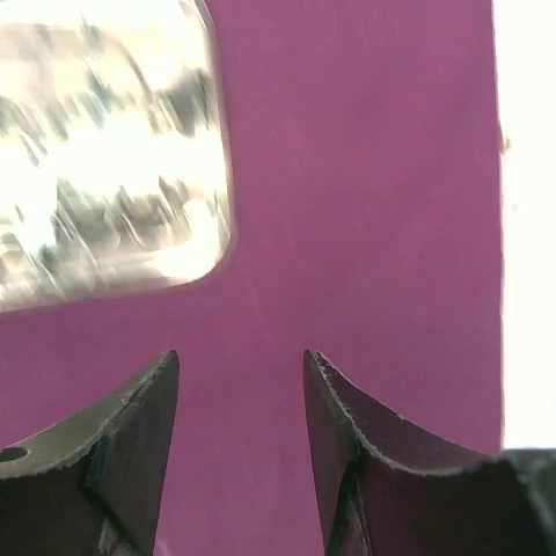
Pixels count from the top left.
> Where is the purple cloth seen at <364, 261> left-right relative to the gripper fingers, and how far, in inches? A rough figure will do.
For the purple cloth seen at <364, 261>: 3 in to the right.
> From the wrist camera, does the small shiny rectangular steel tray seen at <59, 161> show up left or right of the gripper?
left
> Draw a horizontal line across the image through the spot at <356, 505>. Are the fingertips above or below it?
In the image, the fingertips are above the spot at <356, 505>.
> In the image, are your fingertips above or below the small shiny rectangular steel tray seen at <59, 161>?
The fingertips appear below the small shiny rectangular steel tray seen at <59, 161> in the image.
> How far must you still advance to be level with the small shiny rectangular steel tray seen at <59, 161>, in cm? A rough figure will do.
That'd be 12 cm.
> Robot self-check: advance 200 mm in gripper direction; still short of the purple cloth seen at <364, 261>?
no
